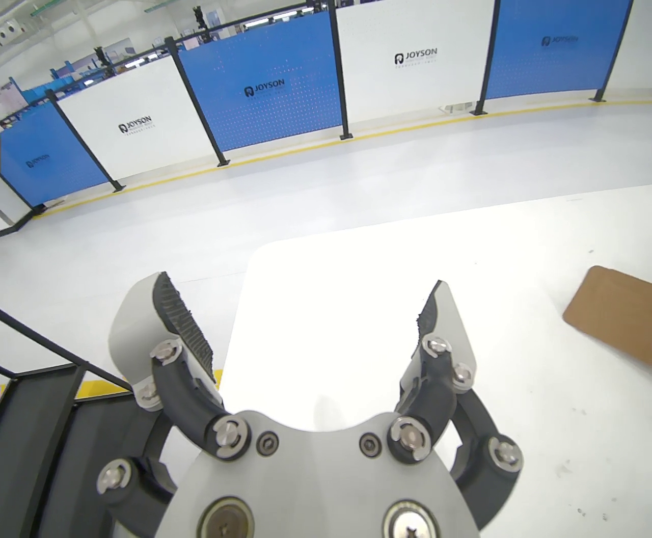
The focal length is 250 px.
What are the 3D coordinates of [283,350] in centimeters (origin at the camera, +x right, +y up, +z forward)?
(-4.5, -10.1, 32.8)

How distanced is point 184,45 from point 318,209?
2029 millimetres

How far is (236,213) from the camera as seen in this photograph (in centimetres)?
199.8

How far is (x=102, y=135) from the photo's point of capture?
242.7cm

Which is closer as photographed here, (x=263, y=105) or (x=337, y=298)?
(x=337, y=298)

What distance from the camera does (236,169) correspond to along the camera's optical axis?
8.613 ft

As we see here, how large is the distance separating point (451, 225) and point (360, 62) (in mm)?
2519

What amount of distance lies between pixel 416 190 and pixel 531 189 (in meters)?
0.737

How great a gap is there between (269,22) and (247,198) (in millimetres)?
1519

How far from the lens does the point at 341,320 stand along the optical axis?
0.345 m

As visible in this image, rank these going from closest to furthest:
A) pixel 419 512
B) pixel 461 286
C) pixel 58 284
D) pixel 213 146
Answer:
pixel 419 512
pixel 461 286
pixel 58 284
pixel 213 146

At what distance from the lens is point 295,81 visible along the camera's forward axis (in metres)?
2.240

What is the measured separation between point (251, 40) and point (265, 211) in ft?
5.104

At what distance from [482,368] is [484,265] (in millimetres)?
168

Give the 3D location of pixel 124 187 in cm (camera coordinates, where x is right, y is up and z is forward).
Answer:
(-231.7, 105.8, 281.3)

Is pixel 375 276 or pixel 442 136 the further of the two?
pixel 442 136

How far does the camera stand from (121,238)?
208.0 centimetres

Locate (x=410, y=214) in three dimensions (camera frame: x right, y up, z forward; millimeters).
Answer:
(612, 399, 1587)

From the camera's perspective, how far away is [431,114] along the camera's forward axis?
8.425ft

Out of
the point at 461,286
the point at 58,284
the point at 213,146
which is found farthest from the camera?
the point at 213,146

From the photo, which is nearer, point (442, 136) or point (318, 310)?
point (318, 310)

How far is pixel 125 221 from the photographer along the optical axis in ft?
7.476

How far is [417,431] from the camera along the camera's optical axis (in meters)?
0.061
